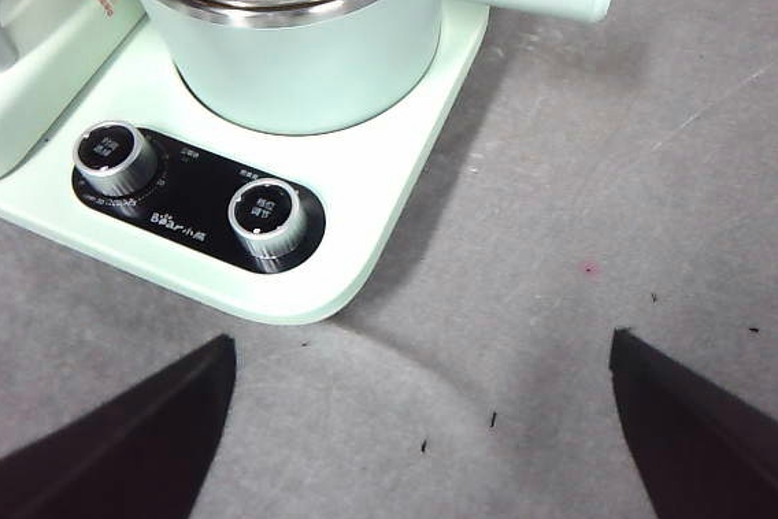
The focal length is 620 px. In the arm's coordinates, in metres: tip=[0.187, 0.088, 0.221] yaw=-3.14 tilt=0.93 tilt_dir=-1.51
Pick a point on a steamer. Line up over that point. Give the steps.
Steamer: at (315, 58)
Going straight down, the gripper lands at: (446, 494)
Offset right in the picture ≈ -0.054 m
Offset up in the picture ≈ 0.163 m
Picture right, in the arm's axes = (cos(yaw), sin(yaw)) = (cos(-3.14), sin(-3.14)) = (-1.000, -0.002)
Picture up, in the arm's axes = (-sin(yaw), cos(yaw)) = (0.002, -1.000)
Move = offset right * picture right + offset up * picture up = -0.054 * (-1.000, -0.002) + 0.163 * (0.002, -1.000) = (0.054, -0.163) m
New position = tip + move = (0.187, 0.088) + (0.054, -0.163) = (0.241, -0.075) m
Distance to move = sqrt(0.054^2 + (-0.163)^2) = 0.172 m
Lined up before the move (within 0.02 m)? 0.172 >= 0.02, so no
